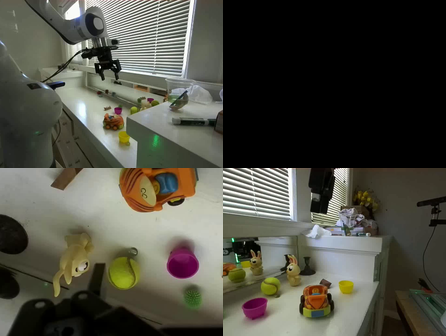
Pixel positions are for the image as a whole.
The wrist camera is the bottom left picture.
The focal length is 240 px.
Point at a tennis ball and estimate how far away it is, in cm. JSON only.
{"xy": [123, 272], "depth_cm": 45.2}
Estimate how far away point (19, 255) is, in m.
0.538
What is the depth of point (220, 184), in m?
0.396
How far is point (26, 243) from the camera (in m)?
0.514
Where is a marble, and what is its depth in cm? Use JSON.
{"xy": [132, 252], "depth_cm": 49.1}
